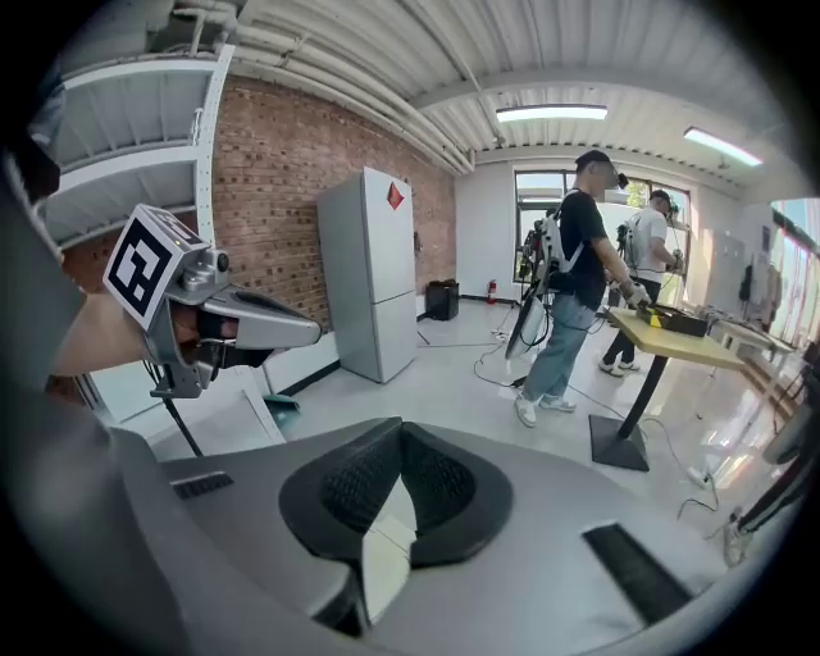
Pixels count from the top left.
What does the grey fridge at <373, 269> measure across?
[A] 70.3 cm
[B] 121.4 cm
A
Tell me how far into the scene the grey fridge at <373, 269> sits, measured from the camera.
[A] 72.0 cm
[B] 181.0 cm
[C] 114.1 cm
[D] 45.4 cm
C
